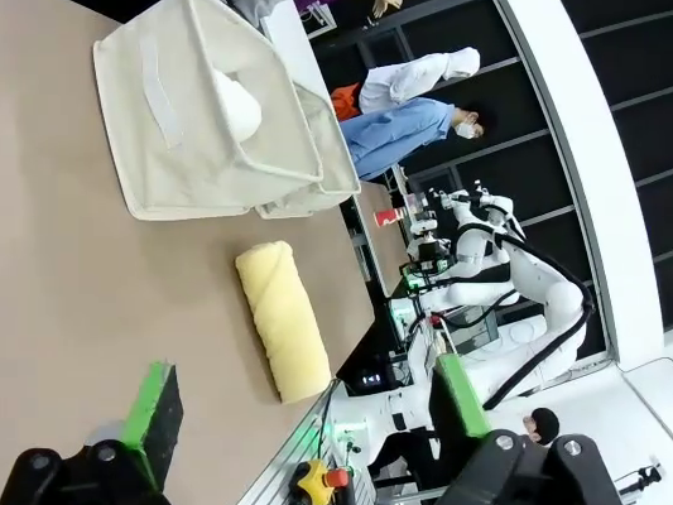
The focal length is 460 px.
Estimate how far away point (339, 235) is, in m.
1.162
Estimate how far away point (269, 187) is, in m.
0.535
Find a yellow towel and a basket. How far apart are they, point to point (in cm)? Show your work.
Yellow towel: pixel (284, 338), depth: about 58.3 cm
Basket: pixel (193, 123), depth: about 41.6 cm
Offset across the image: about 25.0 cm
Depth offset = 58.3 - 41.6 = 16.7 cm
Total distance = sqrt(offset across the image^2 + depth offset^2) = sqrt(25.0^2 + 16.7^2) = 30.1 cm
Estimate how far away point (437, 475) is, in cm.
215.8
